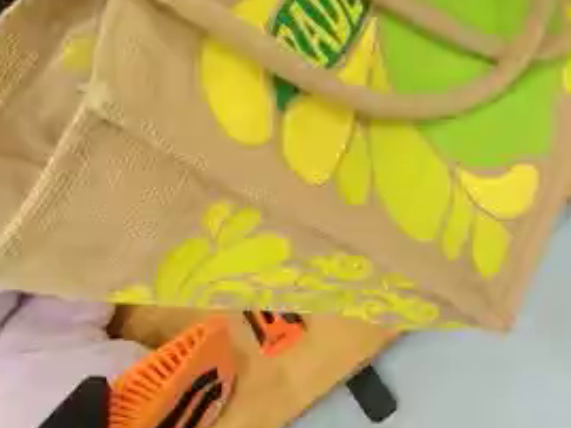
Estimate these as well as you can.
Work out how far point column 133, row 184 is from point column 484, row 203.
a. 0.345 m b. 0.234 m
b.
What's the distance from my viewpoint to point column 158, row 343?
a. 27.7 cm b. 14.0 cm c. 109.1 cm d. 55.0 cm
d.
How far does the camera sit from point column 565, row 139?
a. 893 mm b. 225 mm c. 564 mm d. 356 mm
d.
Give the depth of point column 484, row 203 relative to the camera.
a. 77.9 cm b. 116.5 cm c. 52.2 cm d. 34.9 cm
d.
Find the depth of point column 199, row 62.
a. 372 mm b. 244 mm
b.
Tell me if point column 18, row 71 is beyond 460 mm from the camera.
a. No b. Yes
a.
